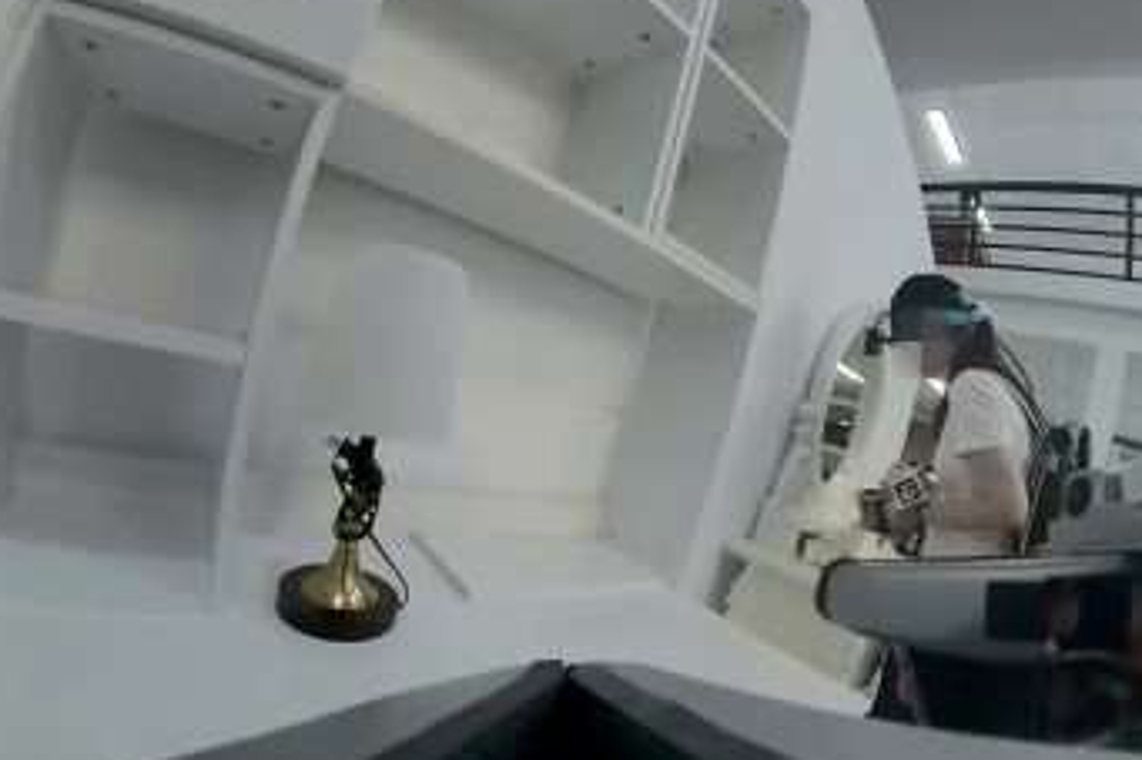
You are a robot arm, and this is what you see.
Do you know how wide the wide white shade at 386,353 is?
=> 131 mm
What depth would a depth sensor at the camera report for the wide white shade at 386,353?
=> 422 mm
